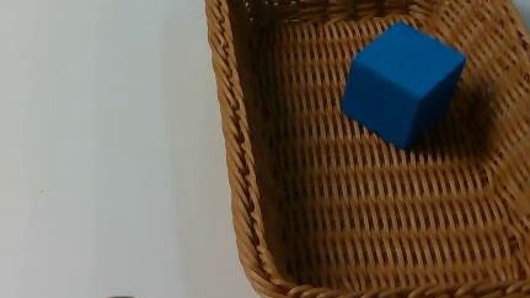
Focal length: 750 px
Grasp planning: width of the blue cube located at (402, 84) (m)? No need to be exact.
0.07 m.
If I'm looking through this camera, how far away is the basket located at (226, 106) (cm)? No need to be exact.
45 cm.
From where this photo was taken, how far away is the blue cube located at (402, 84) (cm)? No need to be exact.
45 cm.
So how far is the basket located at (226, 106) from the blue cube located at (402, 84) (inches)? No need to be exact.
4 in.
